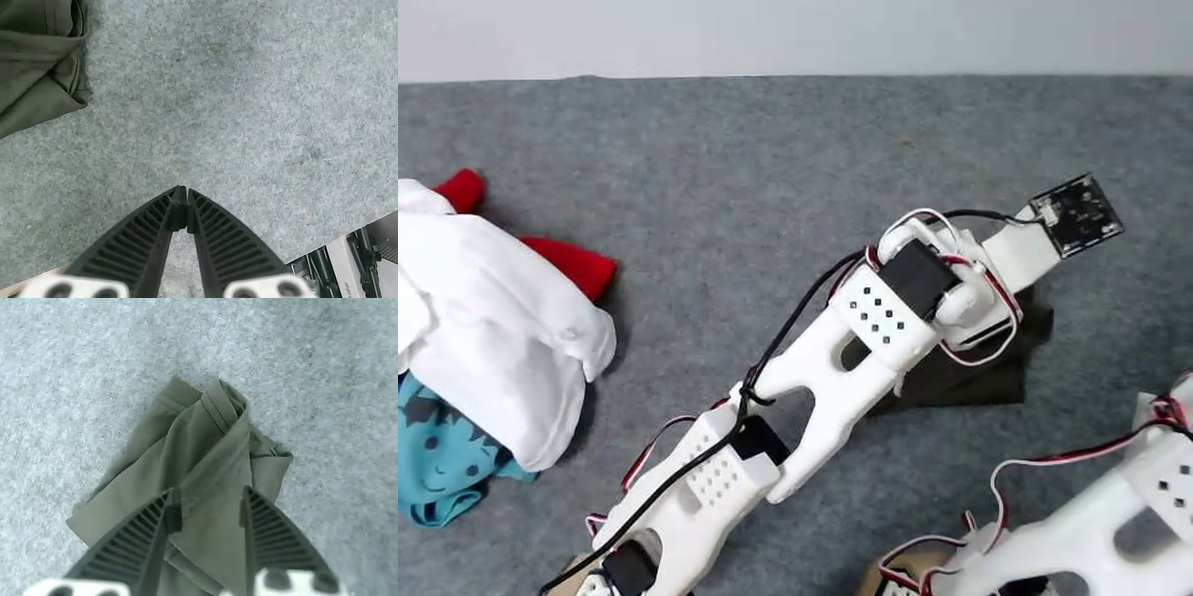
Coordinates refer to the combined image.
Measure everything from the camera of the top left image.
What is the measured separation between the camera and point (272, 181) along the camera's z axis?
295 millimetres

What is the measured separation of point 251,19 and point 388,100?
0.609 feet

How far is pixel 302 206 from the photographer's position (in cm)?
30.6

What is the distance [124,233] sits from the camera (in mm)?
98

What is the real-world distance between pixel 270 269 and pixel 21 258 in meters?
0.240

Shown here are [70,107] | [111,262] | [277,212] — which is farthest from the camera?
[277,212]

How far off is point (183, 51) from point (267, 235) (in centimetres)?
20.5

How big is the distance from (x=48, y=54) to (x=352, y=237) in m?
1.179

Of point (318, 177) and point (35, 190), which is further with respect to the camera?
point (318, 177)

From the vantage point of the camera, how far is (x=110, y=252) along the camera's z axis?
0.284 ft

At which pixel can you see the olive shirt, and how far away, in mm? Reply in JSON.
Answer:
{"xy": [37, 56], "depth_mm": 209}

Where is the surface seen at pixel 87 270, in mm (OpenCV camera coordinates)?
(-33, 34, 80)

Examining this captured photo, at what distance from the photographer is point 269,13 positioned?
0.920 feet

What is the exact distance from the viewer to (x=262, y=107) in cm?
28.6

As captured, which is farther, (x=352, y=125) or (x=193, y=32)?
(x=352, y=125)

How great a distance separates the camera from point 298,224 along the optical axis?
30.6 cm

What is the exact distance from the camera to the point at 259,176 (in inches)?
11.45

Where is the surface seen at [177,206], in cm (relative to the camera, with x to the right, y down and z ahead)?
(-1.2, 2.4, 12.0)
